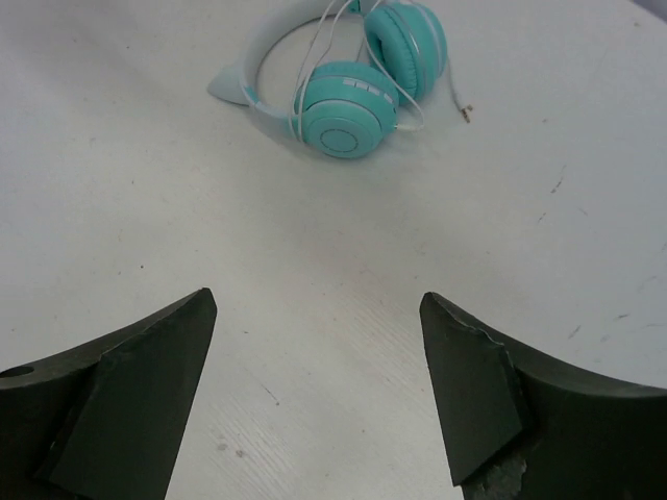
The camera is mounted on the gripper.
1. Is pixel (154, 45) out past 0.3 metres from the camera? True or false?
True
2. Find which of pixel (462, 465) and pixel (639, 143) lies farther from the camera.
Pixel (639, 143)
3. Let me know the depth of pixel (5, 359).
0.352 metres
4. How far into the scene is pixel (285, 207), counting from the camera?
0.381 metres
